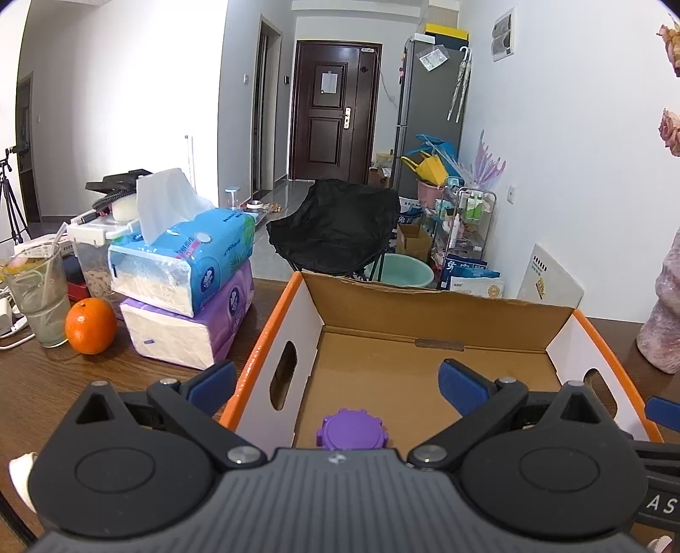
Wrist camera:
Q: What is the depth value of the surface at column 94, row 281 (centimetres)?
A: 30.3
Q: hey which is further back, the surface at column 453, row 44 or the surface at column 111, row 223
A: surface at column 453, row 44
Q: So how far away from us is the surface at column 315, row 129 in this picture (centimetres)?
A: 412.6
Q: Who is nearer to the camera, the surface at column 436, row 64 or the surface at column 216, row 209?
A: surface at column 216, row 209
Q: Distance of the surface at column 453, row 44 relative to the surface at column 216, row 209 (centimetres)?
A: 292.8
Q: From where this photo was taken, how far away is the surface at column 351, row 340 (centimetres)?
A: 34.0
